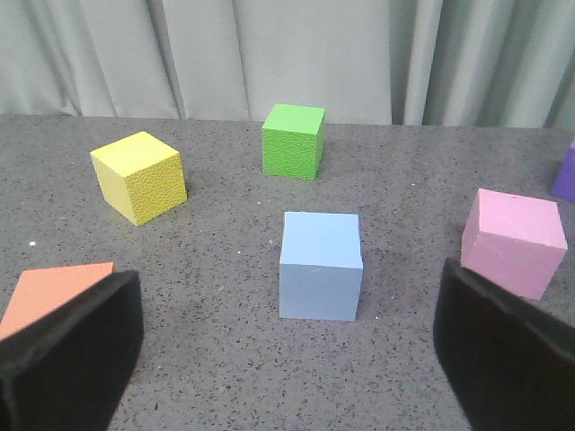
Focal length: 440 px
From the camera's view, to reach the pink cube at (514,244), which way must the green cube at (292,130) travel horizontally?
Right.

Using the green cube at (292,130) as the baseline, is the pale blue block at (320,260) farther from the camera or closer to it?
Closer.

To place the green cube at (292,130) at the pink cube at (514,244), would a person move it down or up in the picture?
Down.

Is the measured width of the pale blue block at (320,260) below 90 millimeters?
Yes.

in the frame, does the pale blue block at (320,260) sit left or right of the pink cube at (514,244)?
Left.

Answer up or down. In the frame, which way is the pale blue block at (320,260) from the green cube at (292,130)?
Down.

